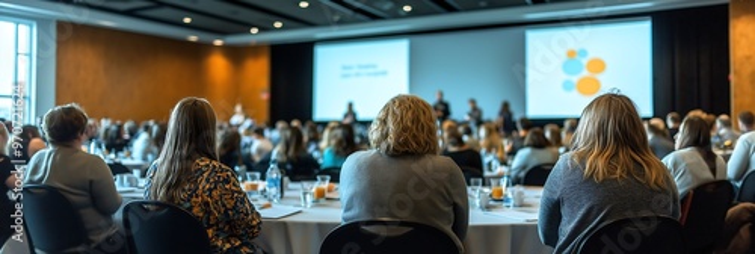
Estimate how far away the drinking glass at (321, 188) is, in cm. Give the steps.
Edges: (324, 175), (318, 201)
Real size ≈ 14.9 cm
Size in the image = √((324 − 318)² + (201 − 175)²) = 27 px
Focal length ≈ 560 px
Distance from the camera = focal length × real size / size in the image = 560 × 14.9 / 27 = 309.0 cm
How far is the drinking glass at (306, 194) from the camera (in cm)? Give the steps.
Edges: (307, 181), (307, 208)
Real size ≈ 14.5 cm
Size in the image = 208 − 181 = 27 px
Distance from the camera = focal length × real size / size in the image = 560 × 14.5 / 27 = 300.7 cm
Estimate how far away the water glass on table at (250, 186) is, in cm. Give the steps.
Edges: (251, 171), (251, 198)
Real size ≈ 16.0 cm
Size in the image = 198 − 171 = 27 px
Distance from the camera = focal length × real size / size in the image = 560 × 16.0 / 27 = 331.9 cm
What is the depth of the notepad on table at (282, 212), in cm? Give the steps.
Edges: (257, 210), (302, 210)
Real size ≈ 22.0 cm
Size in the image = 302 − 257 = 45 px
Distance from the camera = focal length × real size / size in the image = 560 × 22.0 / 45 = 273.8 cm
